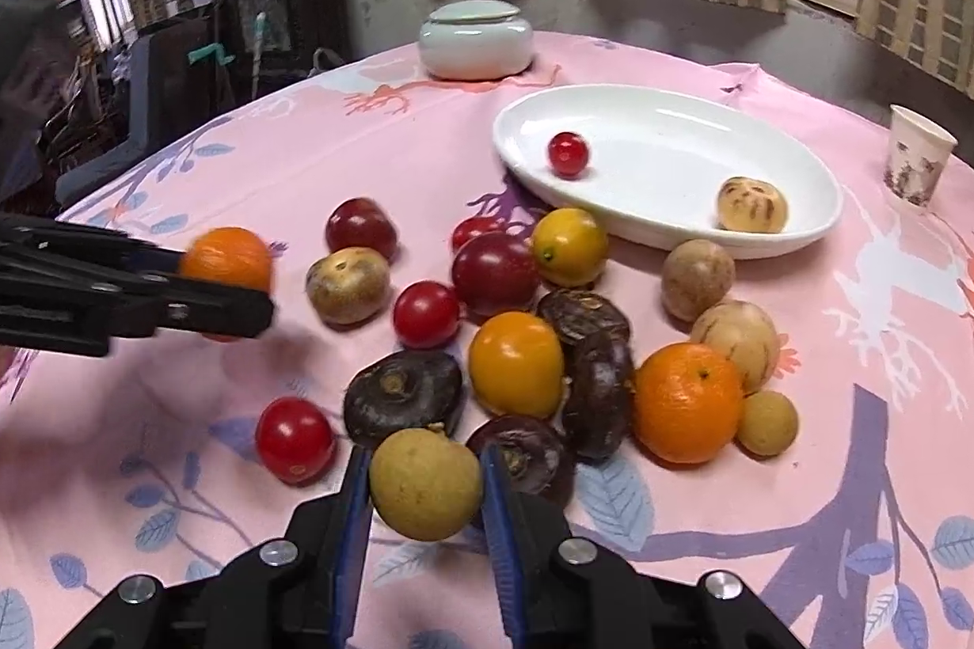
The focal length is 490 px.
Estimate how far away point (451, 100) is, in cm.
44.9
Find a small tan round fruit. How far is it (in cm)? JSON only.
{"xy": [425, 483], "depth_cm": 10.5}
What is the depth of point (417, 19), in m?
1.254
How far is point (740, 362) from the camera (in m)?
0.164
